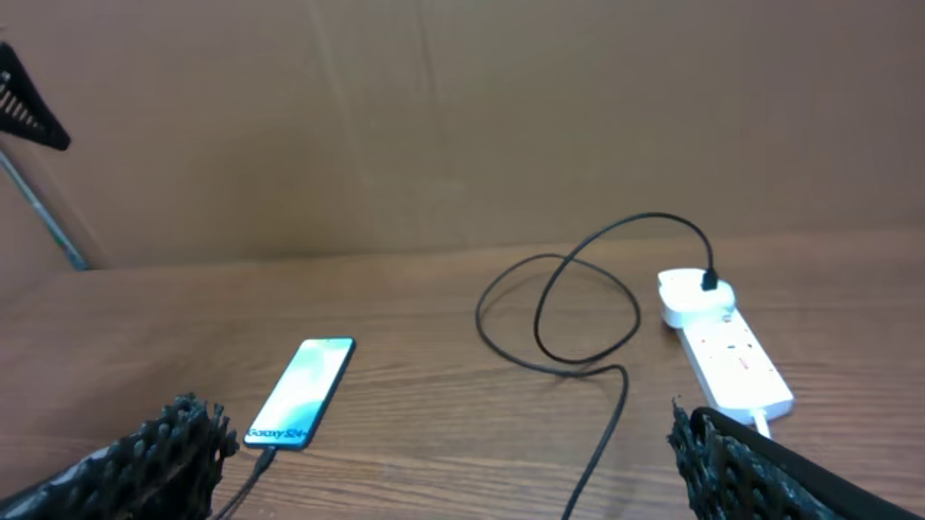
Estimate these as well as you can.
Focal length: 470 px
Q1. How far does the camera sit from the phone? Tell me briefly.
A1. 494 mm.

Q2. Please, the length of the phone? Answer in a sentence.
A2. It measures roughly 150 mm.

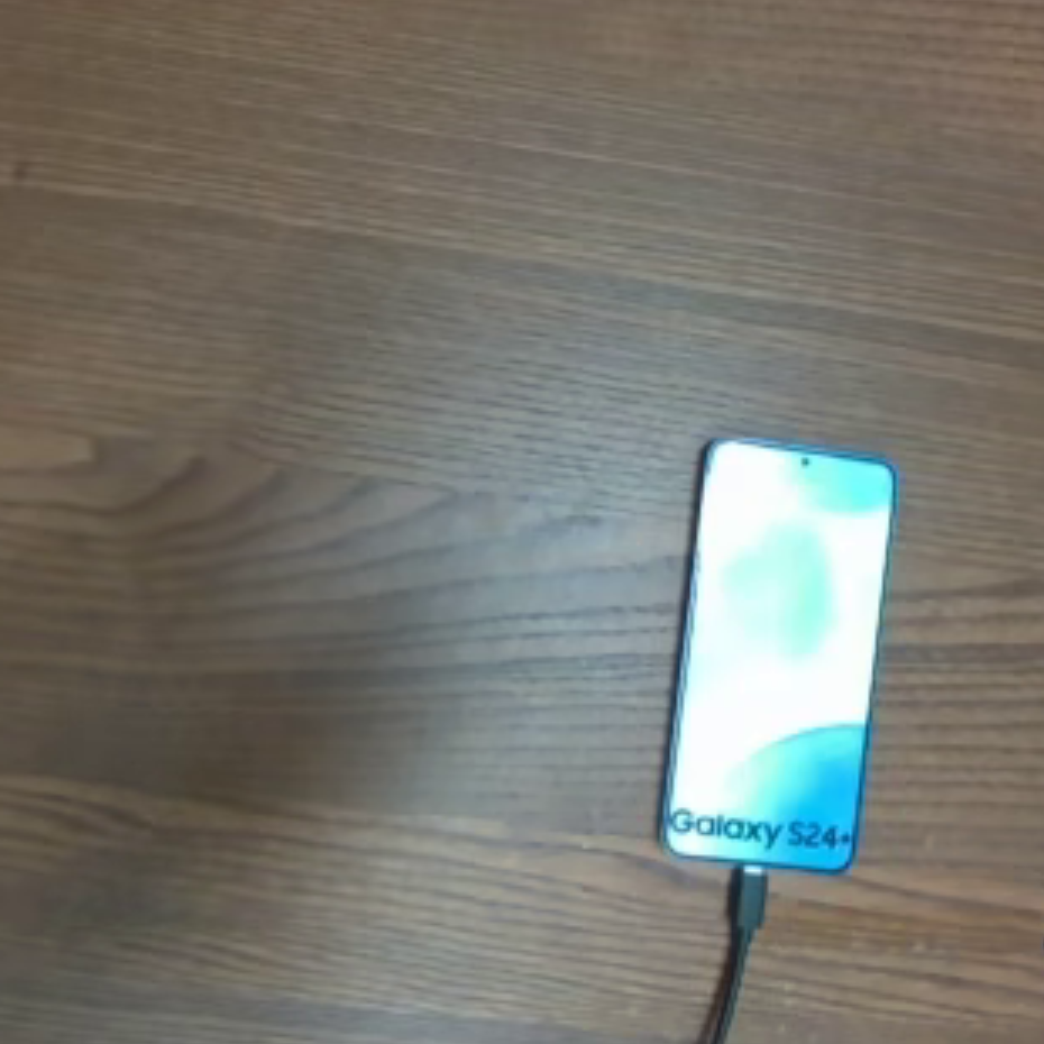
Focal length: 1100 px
Q3. How far does the camera sit from the phone? Tell me briefly.
A3. 412 mm.

